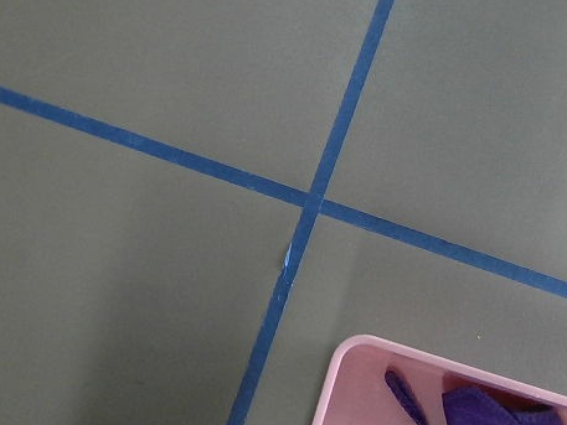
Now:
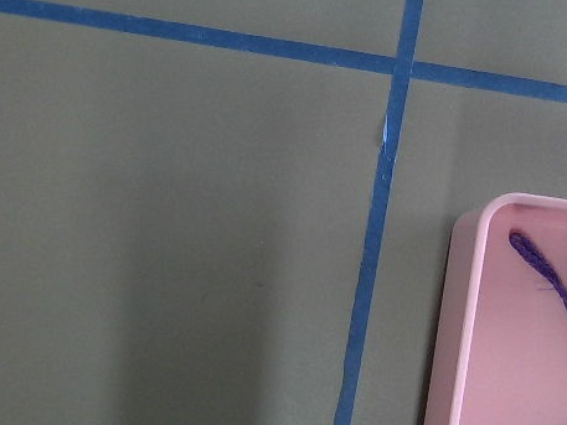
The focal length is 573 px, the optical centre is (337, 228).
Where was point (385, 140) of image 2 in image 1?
[286, 265]
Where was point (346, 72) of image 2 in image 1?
[262, 198]
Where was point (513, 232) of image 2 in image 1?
[389, 369]
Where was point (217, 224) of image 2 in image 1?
[112, 317]
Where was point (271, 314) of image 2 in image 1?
[145, 413]
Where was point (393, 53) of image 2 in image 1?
[307, 189]
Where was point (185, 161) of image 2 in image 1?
[96, 252]
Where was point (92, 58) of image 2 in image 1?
[32, 144]
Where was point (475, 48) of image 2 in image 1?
[379, 198]
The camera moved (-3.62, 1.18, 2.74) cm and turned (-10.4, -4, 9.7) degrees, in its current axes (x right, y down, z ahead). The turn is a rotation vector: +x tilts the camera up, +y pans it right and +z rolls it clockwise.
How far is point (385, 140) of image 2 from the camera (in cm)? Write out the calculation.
Same point in image 1: (286, 265)
Lens distortion: small
Corrected for the turn = (286, 265) rotated by (10.4, 4, -9.7) degrees = (324, 166)
Shift in x = 324 − 385 = -61 px
Pixels from centre = 324 − 337 = -13 px
Depth = (focal length × move right − pixels from centre × move ahead) / shift = (573 × (-3.62) − (-13) × 2.74) / (-61) = (-2074.26 − (-35.62)) / (-61) = -2038.64 / (-61) = 33.4 cm
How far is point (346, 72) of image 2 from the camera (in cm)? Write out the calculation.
Same point in image 1: (262, 198)
Lens distortion: small
Corrected for the turn = (262, 198) rotated by (10.4, 4, -9.7) degrees = (288, 103)
Shift in x = 288 − 346 = -58 px
Pixels from centre = 288 − 337 = -49 px
Depth = (focal length × move right − pixels from centre × move ahead) / shift = (573 × (-3.62) − (-49) × 2.74) / (-58) = (-2074.26 − (-134.26)) / (-58) = -1940 / (-58) = 33.4 cm
